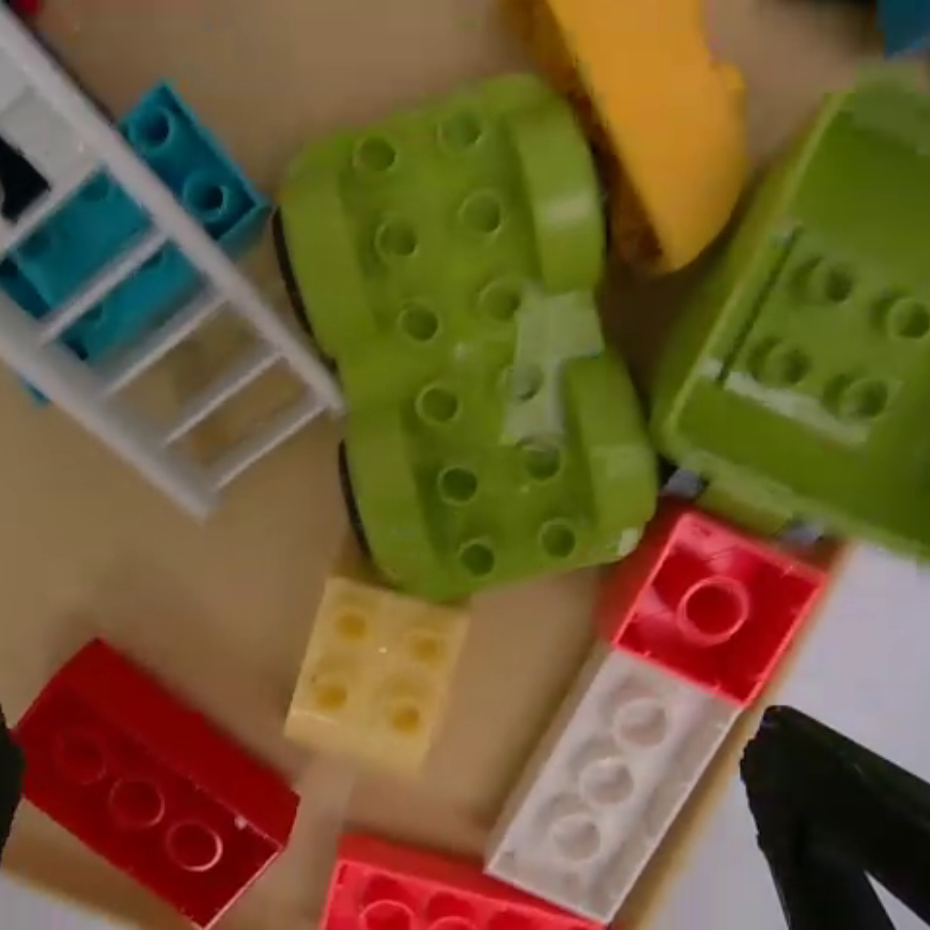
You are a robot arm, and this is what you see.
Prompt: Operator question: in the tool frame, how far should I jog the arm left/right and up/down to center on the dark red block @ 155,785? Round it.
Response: Shift 0.05 m left and 0.07 m down.

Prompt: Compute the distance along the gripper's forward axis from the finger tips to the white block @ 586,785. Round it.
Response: About 0.05 m, forward only.

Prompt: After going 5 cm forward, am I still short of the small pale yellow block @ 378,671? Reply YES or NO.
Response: YES

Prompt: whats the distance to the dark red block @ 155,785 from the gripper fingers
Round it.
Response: 0.10 m in a straight line.

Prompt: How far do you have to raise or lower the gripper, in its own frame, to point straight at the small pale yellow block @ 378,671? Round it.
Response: It's 0.04 m down.

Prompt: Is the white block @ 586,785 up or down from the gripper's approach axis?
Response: Move down.

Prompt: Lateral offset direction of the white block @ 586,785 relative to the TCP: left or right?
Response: Right, I think.

